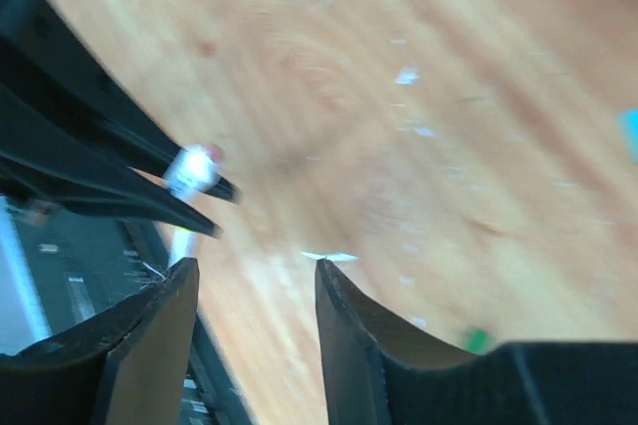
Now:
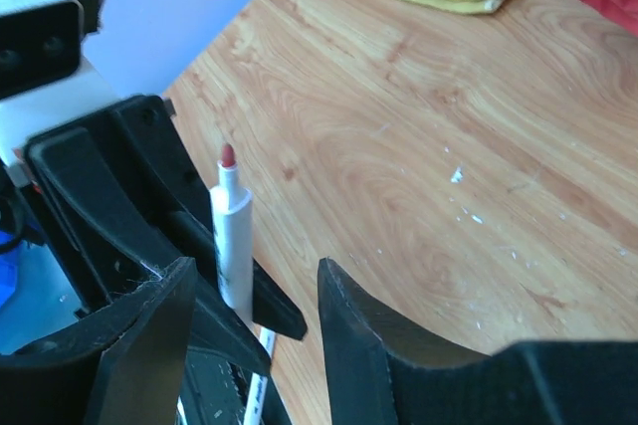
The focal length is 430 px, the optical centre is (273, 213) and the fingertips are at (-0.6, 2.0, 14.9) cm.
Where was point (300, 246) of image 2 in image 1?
[221, 142]
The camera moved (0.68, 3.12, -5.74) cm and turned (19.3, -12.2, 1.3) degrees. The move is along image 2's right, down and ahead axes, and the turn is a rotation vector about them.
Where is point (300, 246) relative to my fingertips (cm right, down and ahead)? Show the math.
Match in image 1: (221, 142)
Lens distortion: small
Without the rotation = (221, 142) rotated by (-19.3, 12.2, -1.3) degrees = (314, 289)
Parallax in y = 289 − 246 = 43 px
Pixels from centre = 289 − 213 = 76 px
Depth = (focal length × move down − pixels from centre × move ahead) ÷ parallax = (430 × 3.12 − 76 × (-5.74)) ÷ 43 = (1341.6 − (-436.24)) ÷ 43 = 1777.84 ÷ 43 = 41.3 cm
Right of the camera = (x − centre x) × depth ÷ focal length = (300 − 273) × 41.3 ÷ 430 = 2.6 cm
Down from the camera = (y − centre y) × depth ÷ focal length = (246 − 213) × 41.3 ÷ 430 = 3.2 cm
From the fingertips = (right, down, depth) − fingertips = (2.6, 3.2, 41.3) − (-0.6, 2.0, 14.9) = (3.2, 1.2, 26.4) cm
Would the fingertips close on that exact spot? no
